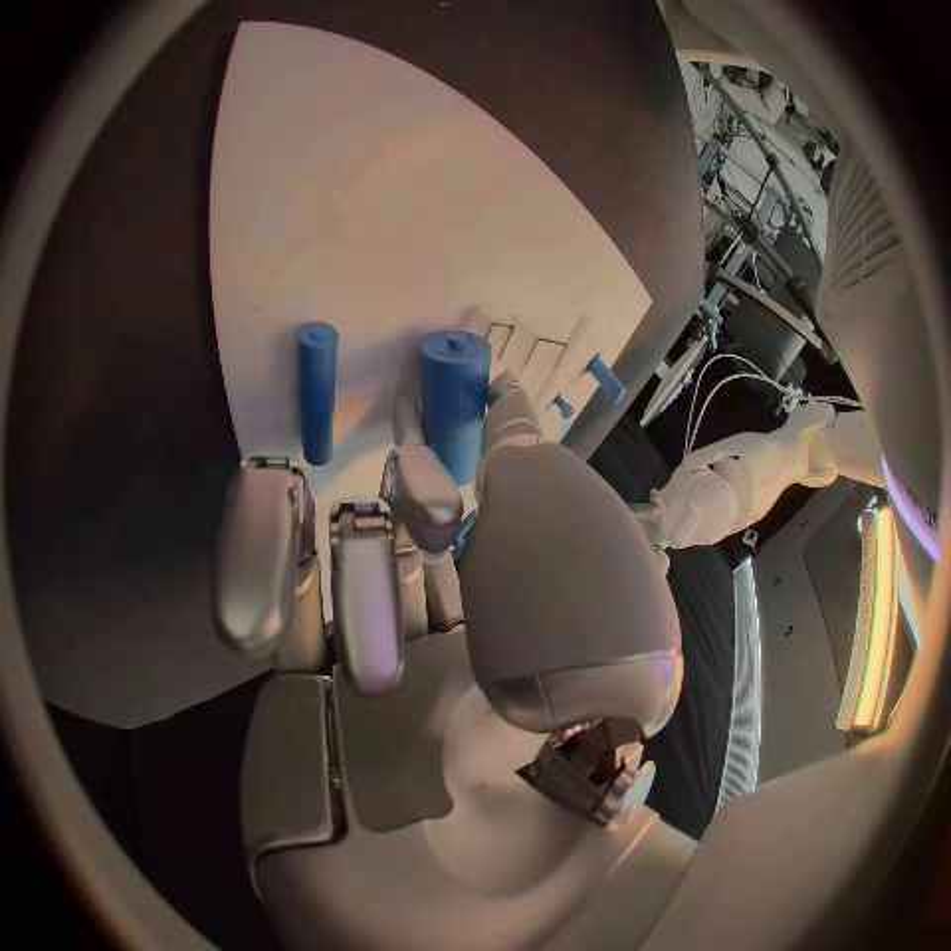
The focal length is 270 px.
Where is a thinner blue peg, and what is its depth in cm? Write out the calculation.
Location: (317, 391)
Opposite edges: (317, 321), (317, 464)
Size in pixels = 464 - 321 = 143 px
Physical size ≈ 4.7 cm
Distance = focal length × physical size / size in pixels = 270 × 4.7 / 143 = 8.9 cm
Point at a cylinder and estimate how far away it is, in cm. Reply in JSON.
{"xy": [454, 391], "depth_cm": 10.9}
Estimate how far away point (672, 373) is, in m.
1.277
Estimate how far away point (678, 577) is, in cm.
142.3
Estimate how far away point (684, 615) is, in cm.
128.2
